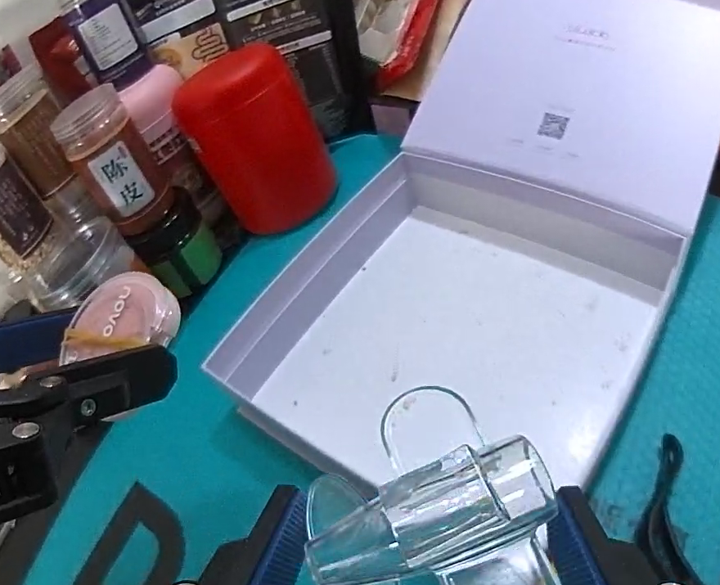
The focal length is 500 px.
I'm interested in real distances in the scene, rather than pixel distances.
The spot at [657, 440] lies at a distance from the spot at [161, 13] of about 53 cm.
As far as I can tell, the spot at [574, 42] is 32 cm from the camera.
The spot at [402, 220] sits 41 cm from the camera.
Weighing the spot at [657, 440] against the spot at [128, 463] for camera distance, the nearer is the spot at [657, 440].
The real-world distance between the spot at [402, 220] and the spot at [574, 42] is approximately 20 cm.
Taking depth into account, the spot at [128, 463] and the spot at [383, 374] are 21 cm apart.
The spot at [383, 374] lies at roughly 32 cm from the camera.
